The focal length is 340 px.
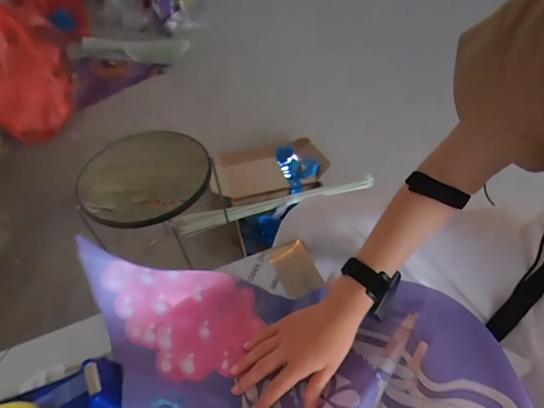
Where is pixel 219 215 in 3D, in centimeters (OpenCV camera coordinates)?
(-17.8, 3.9, 114.1)

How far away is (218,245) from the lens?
1.166 m

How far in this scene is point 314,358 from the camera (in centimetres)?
39.9

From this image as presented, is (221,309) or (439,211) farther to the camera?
(221,309)

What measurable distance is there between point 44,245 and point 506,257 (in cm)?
132.0

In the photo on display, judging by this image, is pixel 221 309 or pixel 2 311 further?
pixel 2 311

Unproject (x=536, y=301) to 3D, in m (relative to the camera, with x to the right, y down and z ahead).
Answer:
(0.334, 0.123, 0.425)

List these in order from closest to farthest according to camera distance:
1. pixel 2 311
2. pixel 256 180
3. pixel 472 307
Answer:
pixel 472 307, pixel 2 311, pixel 256 180

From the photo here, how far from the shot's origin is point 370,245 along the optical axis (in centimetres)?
42.6

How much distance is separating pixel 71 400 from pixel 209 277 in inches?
8.41

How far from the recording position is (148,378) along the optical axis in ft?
1.351

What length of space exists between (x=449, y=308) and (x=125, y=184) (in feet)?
2.166

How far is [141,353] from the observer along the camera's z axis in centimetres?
44.5

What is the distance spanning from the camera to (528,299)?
0.433 metres

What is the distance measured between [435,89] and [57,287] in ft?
4.177

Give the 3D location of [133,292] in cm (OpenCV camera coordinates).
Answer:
(-19.4, 12.4, 47.1)

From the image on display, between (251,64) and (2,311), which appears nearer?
(251,64)

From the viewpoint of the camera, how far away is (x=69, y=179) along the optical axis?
1.445m

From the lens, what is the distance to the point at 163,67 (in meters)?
2.638

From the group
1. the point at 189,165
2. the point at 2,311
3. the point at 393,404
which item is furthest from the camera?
the point at 2,311

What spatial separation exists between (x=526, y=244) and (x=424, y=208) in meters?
0.159

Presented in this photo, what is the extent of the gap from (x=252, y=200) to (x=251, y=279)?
70.8cm

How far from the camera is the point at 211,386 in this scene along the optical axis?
16.65 inches
